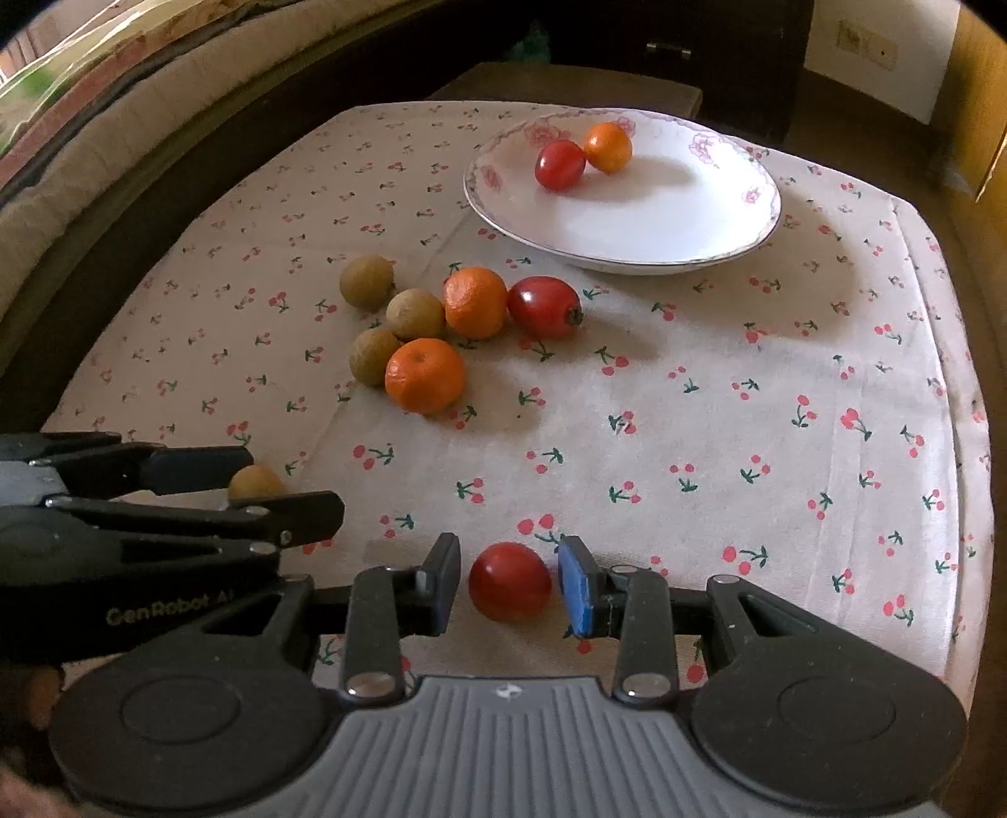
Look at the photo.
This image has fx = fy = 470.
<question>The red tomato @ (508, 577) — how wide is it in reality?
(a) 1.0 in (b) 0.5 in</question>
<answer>a</answer>
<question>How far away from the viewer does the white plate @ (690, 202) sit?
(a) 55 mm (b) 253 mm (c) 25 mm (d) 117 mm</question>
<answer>b</answer>
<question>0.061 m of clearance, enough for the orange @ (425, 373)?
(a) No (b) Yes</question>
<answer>b</answer>
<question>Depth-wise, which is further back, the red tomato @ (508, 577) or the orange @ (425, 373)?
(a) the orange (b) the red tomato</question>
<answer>a</answer>
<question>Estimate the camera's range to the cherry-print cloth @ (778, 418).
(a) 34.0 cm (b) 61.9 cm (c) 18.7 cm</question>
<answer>c</answer>
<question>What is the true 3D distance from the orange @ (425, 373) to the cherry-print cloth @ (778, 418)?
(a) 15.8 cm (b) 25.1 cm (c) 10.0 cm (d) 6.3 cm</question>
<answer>a</answer>
